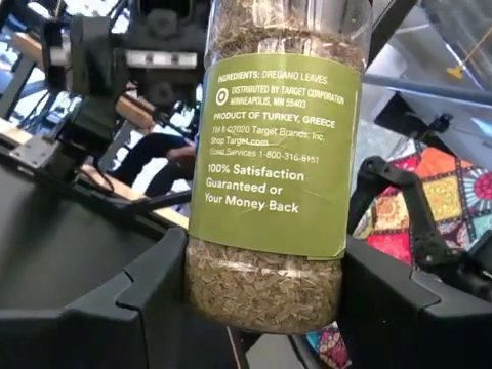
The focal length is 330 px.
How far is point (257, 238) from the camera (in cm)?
8.0
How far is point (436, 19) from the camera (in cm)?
346.5
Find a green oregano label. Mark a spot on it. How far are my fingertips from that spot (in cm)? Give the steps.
Where the fingertips would meet: pixel (254, 245), depth ≈ 11.0 cm
Green oregano label: pixel (274, 144), depth ≈ 8.1 cm
Ahead = object depth − fingertip depth = 8.1 − 11.0 = -2.9 cm
Right of the fingertips ≈ 0.2 cm
Down from the fingertips ≈ -3.0 cm
Straight-line distance = √(ahead² + right² + down²) = √((-2.9)² + 0.2² + (-3.0)²) = 4.2 cm
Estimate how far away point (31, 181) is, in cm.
57.6
